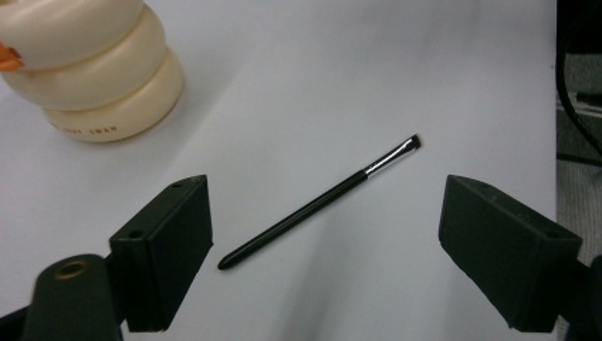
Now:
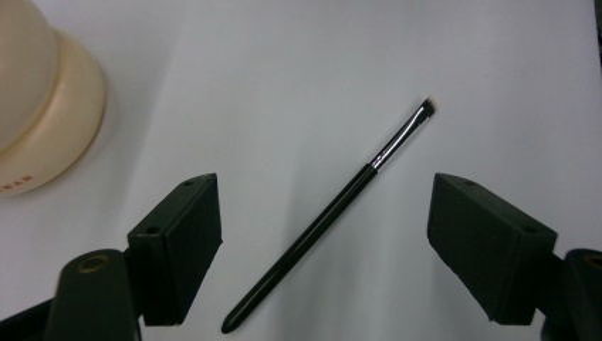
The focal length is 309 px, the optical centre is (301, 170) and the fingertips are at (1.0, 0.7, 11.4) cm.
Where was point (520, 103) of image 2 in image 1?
[489, 151]
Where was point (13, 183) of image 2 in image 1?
[103, 129]
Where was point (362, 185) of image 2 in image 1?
[354, 183]
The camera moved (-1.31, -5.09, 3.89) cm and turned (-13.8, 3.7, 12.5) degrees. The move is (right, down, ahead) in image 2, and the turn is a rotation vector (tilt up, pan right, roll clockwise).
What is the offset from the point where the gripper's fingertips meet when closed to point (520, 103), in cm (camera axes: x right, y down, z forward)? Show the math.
In image 1: (489, 151)
Lens distortion: small
Corrected for the turn = (489, 151) rotated by (13.8, -3.7, -12.5) degrees = (456, 36)
Shift in y = 36 - 103 = -67 px
Pixels from centre = 36 - 170 = -134 px
Depth = (focal length * move down - pixels from centre * move ahead) / shift = (309 * (-5.09) - (-134) * 3.89) / (-67) = (-1572.81 - (-521.26)) / (-67) = -1051.55 / (-67) = 15.7 cm
Right of the camera ~ 11.3 cm
Down from the camera ~ -3.5 cm
From the fingertips = (right, down, depth) - fingertips = (11.3, -3.5, 15.7) - (1.0, 0.7, 11.4) = (10.3, -4.2, 4.3) cm
Would the fingertips close on that exact spot? no
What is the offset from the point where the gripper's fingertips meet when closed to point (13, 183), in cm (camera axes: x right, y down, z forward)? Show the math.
In image 1: (103, 129)
Lens distortion: small
Corrected for the turn = (103, 129) rotated by (13.8, -3.7, -12.5) degrees = (50, 98)
Shift in y = 98 - 183 = -85 px
Pixels from centre = 98 - 170 = -72 px
Depth = (focal length * move down - pixels from centre * move ahead) / shift = (309 * (-5.09) - (-72) * 3.89) / (-85) = (-1572.81 - (-280.08)) / (-85) = -1292.73 / (-85) = 15.2 cm
Right of the camera = (x - centre x) * depth / focal length = (13 - 301) * 15.2 / 309 = -14.2 cm
Down from the camera = (y - centre y) * depth / focal length = (183 - 170) * 15.2 / 309 = 0.6 cm
From the fingertips = (right, down, depth) - fingertips = (-14.2, 0.6, 15.2) - (1.0, 0.7, 11.4) = (-15.2, -0.1, 3.8) cm
Would the fingertips close on that exact spot? no
